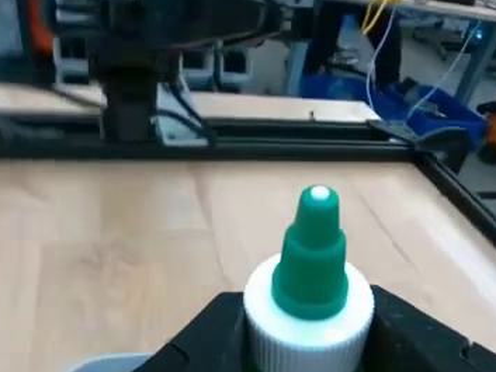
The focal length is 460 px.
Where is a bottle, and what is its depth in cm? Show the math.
Location: (308, 294)
Edge pixels: (249, 329), (366, 333)
Apparent size = √((366 - 249)² + (333 - 329)²) = 117 px
True size ≈ 2.2 cm
Depth = focal length · true size / apparent size = 460 · 2.2 / 117 = 8.6 cm
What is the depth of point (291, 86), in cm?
238.5
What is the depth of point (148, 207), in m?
0.434
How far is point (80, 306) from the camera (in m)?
0.330
